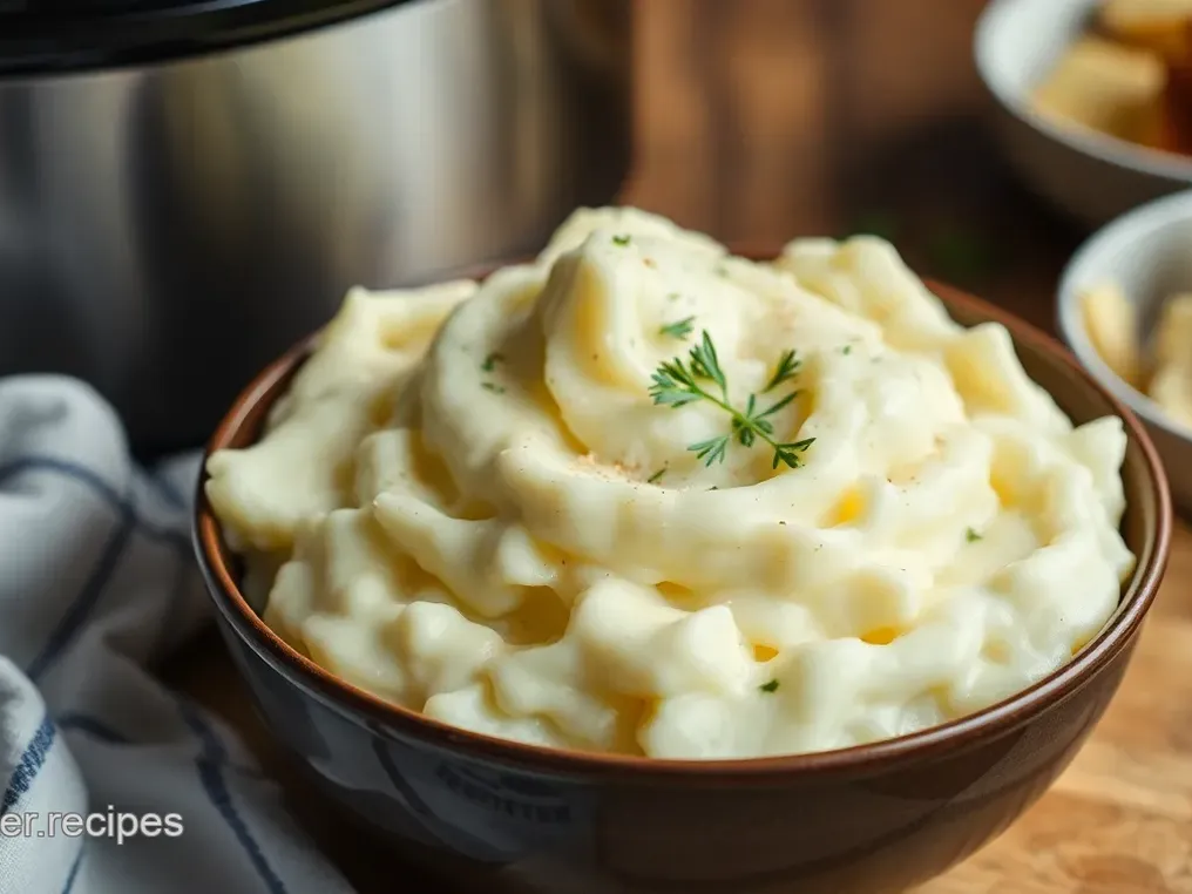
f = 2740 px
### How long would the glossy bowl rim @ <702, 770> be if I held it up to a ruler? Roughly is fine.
6 inches

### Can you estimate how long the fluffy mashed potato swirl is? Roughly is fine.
6 inches

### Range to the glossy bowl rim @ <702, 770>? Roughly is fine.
17 inches

